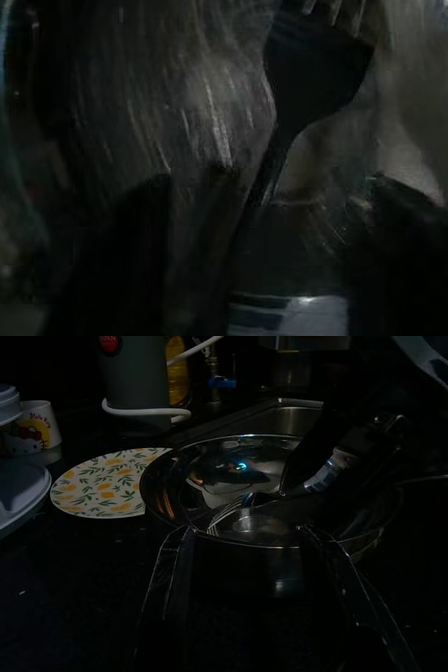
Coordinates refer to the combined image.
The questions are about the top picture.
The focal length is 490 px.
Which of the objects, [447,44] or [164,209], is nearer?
[164,209]

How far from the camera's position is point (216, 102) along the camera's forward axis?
11.6 centimetres

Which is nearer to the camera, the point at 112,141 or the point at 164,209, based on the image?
the point at 164,209

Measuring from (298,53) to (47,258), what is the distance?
73 mm

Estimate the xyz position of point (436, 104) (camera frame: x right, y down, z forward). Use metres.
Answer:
(0.052, -0.016, 0.117)

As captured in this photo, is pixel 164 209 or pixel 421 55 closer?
pixel 164 209

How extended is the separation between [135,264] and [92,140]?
0.161ft

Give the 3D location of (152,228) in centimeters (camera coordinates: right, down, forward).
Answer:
(-1.2, 1.0, 8.3)

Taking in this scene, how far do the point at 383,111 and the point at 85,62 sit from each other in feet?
0.236

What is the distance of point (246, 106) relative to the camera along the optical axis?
11.6cm

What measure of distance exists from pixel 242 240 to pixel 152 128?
0.034m

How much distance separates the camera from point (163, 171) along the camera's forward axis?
11.5cm

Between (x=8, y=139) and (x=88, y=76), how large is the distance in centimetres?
2.3

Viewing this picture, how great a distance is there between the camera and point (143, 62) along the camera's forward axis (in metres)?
0.116

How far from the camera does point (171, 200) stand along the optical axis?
0.102 metres

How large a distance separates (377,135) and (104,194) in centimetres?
6.6

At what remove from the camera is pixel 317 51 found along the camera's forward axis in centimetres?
11.4

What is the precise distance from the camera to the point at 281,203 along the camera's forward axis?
11.6cm

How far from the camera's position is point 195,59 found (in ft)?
0.381

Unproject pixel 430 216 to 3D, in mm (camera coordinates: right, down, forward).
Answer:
(36, 8, 85)

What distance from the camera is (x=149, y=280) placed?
75 mm
